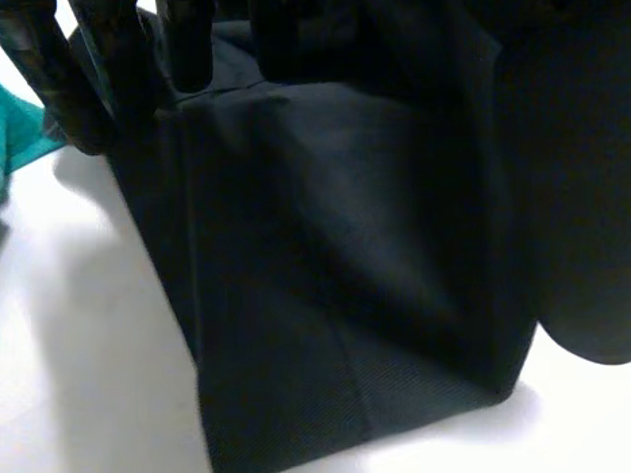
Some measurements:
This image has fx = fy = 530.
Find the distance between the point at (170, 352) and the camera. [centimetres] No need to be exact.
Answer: Relative to the camera, the point at (170, 352) sits at a depth of 14 cm.
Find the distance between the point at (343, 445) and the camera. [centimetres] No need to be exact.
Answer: Relative to the camera, the point at (343, 445) sits at a depth of 13 cm.
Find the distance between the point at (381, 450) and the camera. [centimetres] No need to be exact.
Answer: Relative to the camera, the point at (381, 450) sits at a depth of 13 cm.
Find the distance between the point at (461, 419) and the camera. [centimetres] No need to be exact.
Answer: Relative to the camera, the point at (461, 419) sits at a depth of 13 cm.
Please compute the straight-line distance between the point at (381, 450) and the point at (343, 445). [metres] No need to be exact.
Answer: The segment joining the point at (381, 450) and the point at (343, 445) has a length of 0.01 m.
